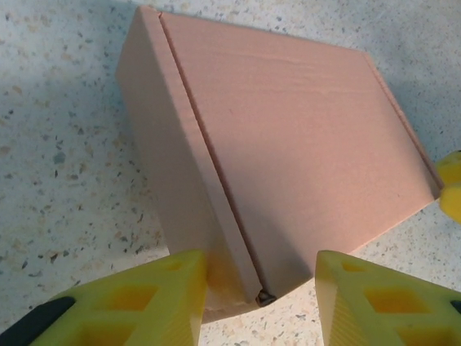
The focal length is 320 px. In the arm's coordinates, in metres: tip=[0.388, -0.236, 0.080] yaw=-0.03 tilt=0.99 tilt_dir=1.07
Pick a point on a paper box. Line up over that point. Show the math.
Paper box: pixel (283, 154)
Going straight down, the gripper lands at: (261, 266)
Gap right in the picture ≈ 0.014 m
Gap up in the picture ≈ 0.039 m
Picture right, in the arm's axes = (cos(yaw), sin(yaw)) = (cos(-0.03), sin(-0.03)) = (1.000, -0.030)
Picture up, in the arm's axes = (-sin(yaw), cos(yaw)) = (0.030, 1.000)
Move = gap right * picture right + gap up * picture up = 0.014 * (1.000, -0.030) + 0.039 * (0.030, 1.000) = (0.015, 0.039) m
New position = tip + move = (0.388, -0.236) + (0.015, 0.039) = (0.403, -0.197) m
Length of the move = sqrt(0.015^2 + 0.039^2) = 0.042 m
Lined up before the move (within 0.02 m)? 0.042 >= 0.02, so no
